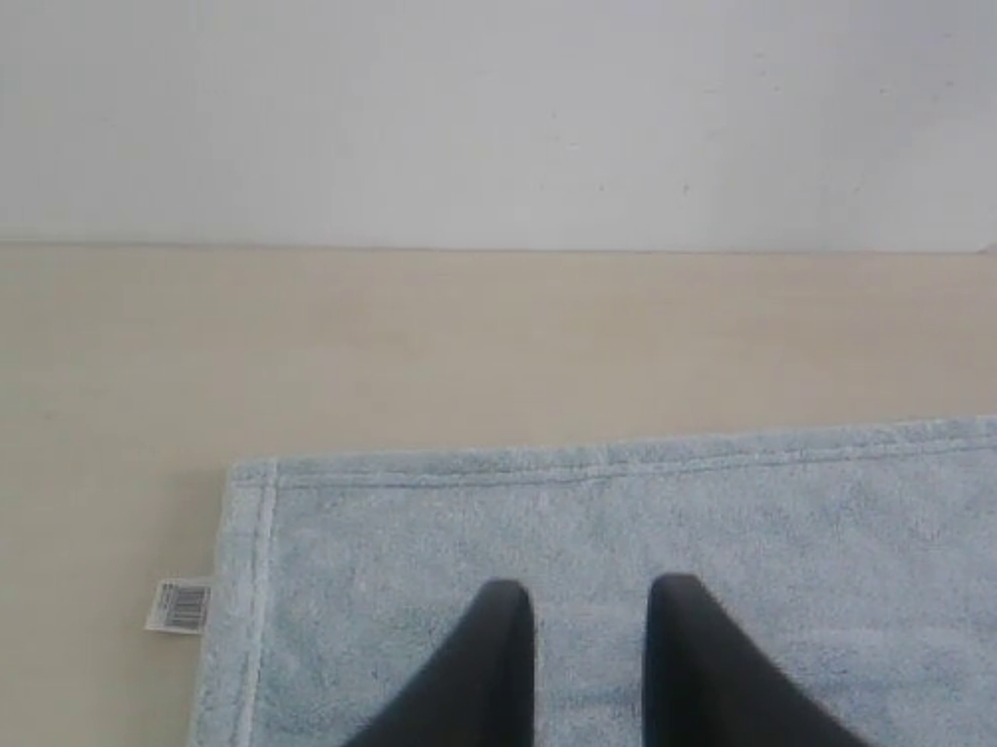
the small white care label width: 22 mm.
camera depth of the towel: 445 mm.
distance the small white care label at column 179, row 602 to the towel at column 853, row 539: 291 mm.
